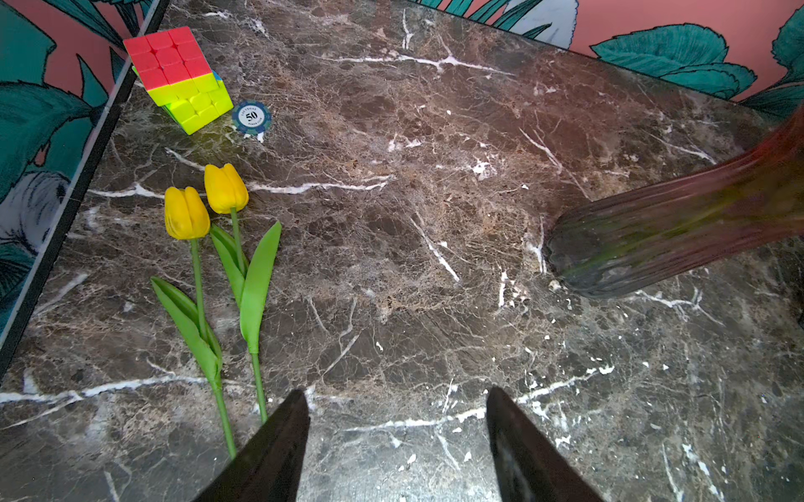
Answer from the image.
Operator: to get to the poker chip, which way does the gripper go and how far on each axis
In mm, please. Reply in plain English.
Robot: The move is 160 mm left, 65 mm up and 276 mm forward.
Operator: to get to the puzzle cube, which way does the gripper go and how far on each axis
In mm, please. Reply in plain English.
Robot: The move is 190 mm left, 93 mm up and 223 mm forward.
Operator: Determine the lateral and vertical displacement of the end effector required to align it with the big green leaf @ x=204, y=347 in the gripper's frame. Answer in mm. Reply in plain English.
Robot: In the gripper's frame, pointing the fingers straight at the big green leaf @ x=204, y=347 calls for a shift of 156 mm left and 88 mm down.
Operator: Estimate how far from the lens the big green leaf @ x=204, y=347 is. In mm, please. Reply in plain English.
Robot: 231 mm.
